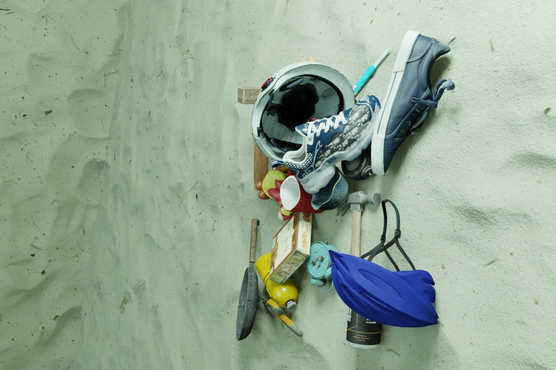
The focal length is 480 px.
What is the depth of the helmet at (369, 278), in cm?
91.2
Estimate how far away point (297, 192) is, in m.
1.147
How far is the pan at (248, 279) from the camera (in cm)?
136.4
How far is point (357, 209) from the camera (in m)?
1.063
